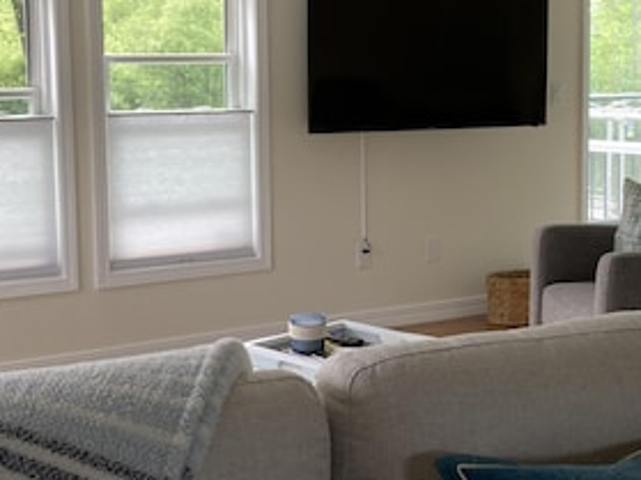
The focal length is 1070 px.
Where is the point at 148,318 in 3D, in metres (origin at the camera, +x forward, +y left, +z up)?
(4.75, 0.77, -0.34)

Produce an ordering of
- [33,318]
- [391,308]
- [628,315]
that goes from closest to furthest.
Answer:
[628,315] < [33,318] < [391,308]

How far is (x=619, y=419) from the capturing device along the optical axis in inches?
60.2

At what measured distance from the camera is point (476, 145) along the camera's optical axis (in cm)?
549

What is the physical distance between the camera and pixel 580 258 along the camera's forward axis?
13.2ft

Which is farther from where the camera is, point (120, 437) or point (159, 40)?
point (159, 40)

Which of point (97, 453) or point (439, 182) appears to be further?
point (439, 182)

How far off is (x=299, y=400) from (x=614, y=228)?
9.62 ft

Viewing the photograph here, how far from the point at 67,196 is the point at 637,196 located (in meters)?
2.28

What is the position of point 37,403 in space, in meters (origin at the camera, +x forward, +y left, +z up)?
(1.22, 0.32, -0.18)

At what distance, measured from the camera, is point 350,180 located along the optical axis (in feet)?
16.9

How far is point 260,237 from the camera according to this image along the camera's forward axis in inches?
196

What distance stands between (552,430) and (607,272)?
205 cm

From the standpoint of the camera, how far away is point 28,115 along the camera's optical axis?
171 inches

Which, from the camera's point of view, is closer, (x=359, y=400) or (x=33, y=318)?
(x=359, y=400)

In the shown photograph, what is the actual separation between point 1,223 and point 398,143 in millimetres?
1962

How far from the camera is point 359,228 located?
5.22m

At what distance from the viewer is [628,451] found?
1.53 metres

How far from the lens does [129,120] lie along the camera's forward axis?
4629 mm

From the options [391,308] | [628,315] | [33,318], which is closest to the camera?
[628,315]

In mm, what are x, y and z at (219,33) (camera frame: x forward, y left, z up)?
(4853, 465, 950)

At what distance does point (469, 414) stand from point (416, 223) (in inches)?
156

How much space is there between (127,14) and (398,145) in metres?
1.49
